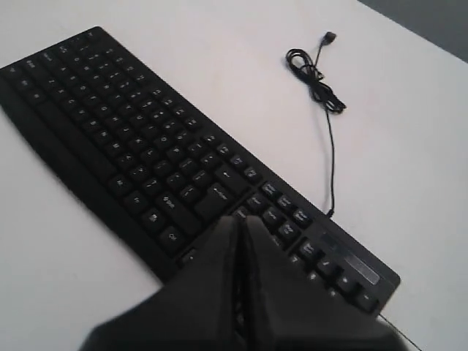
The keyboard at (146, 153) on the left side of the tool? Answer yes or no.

Yes

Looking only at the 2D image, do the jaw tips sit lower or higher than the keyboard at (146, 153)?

Lower

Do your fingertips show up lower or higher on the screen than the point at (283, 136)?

Lower

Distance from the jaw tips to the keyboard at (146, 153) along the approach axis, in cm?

About 22.3 centimeters

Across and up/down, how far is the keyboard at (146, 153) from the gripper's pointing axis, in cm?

Left 8.1 centimeters, then down 4.0 centimeters

